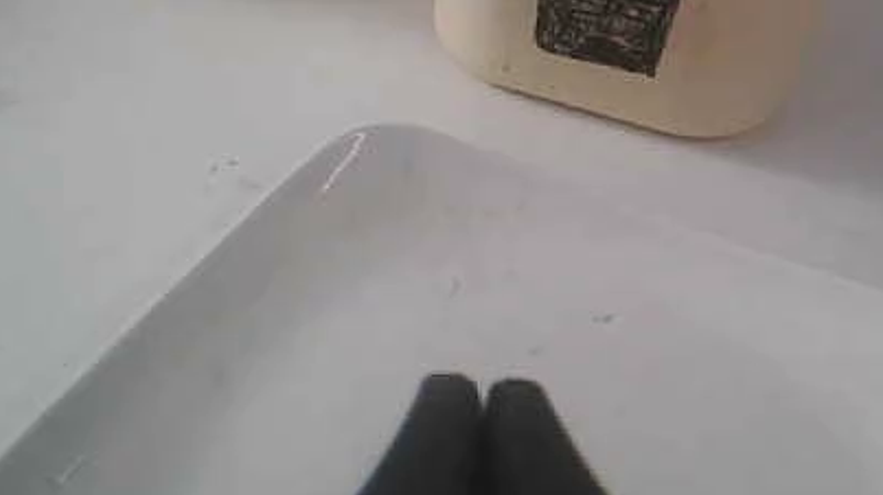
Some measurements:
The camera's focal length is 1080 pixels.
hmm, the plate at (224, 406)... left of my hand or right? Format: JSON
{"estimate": "left"}

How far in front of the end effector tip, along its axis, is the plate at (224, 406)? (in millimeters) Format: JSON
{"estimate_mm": 182}

